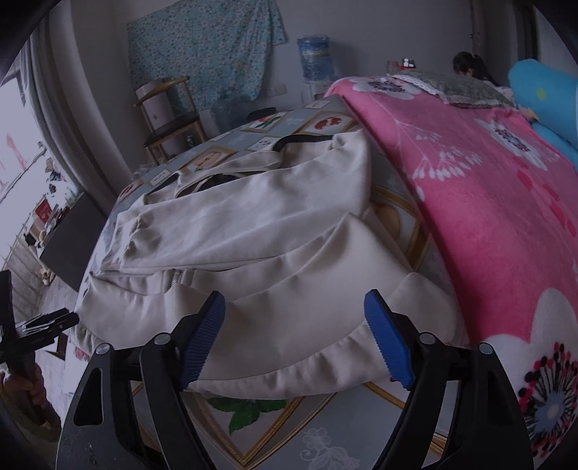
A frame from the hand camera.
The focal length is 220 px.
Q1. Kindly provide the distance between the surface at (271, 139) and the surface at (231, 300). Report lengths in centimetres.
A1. 38.8 centimeters

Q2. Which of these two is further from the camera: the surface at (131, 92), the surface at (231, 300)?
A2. the surface at (131, 92)

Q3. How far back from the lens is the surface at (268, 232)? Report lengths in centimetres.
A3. 23.4 centimeters

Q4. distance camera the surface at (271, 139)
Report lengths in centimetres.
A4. 47.3 centimeters

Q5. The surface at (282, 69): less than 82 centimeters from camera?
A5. no

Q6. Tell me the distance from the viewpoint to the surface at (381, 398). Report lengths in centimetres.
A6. 13.4 centimeters

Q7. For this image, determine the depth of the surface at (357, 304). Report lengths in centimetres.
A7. 18.1 centimeters

